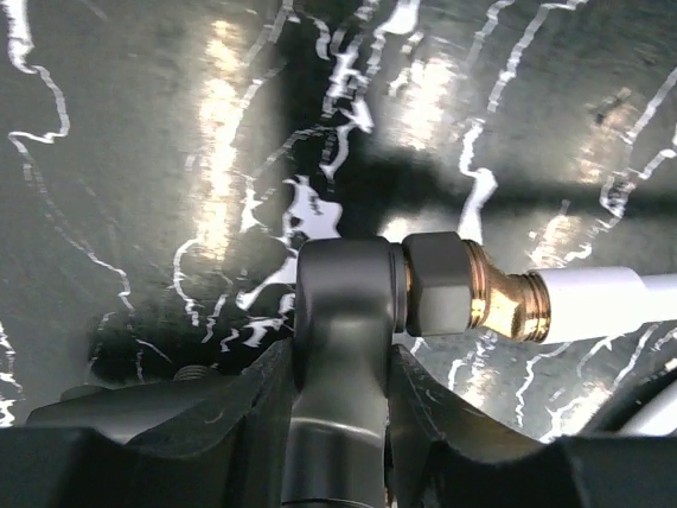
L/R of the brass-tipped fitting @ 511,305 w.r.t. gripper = right
